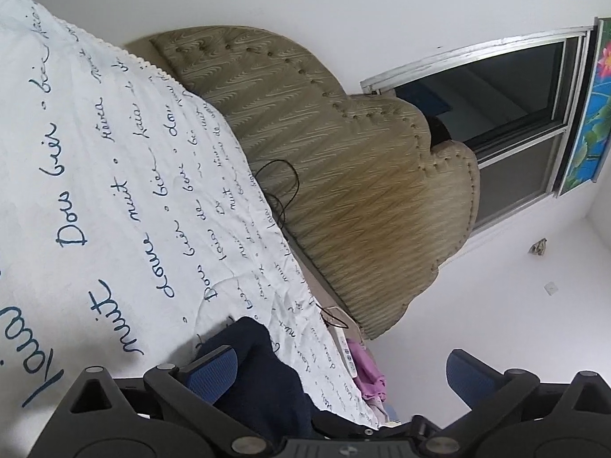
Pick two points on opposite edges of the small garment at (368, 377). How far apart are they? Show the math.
Actual span ≈ 24.3 cm
Endpoints: (348, 339), (381, 401)
Span in the image = √((381 − 348)² + (401 − 339)²) = 70 px
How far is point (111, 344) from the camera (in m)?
0.127
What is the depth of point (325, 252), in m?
1.256
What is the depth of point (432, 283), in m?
2.036
